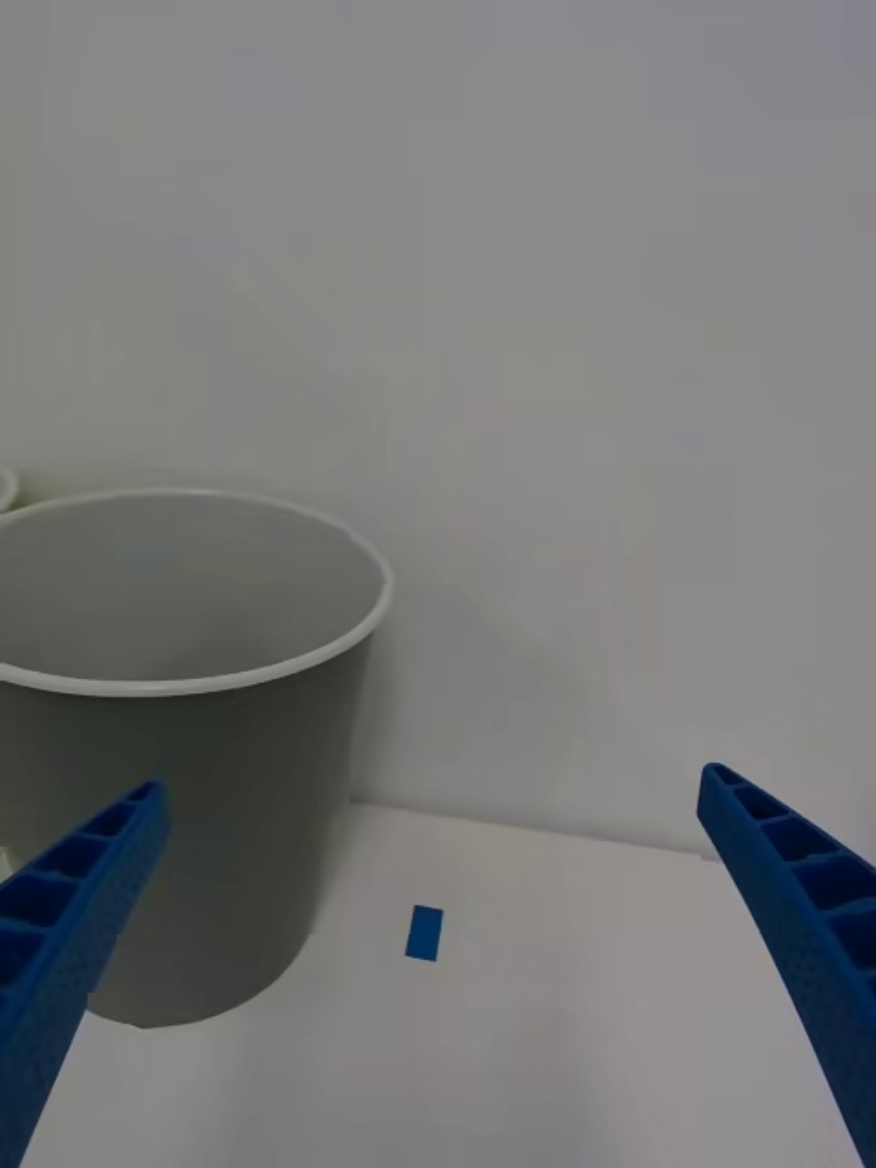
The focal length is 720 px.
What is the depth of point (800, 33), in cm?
31.1
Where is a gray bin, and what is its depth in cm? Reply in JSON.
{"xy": [110, 610], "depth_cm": 41.2}
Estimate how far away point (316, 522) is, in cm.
41.4
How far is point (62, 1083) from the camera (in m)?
0.338
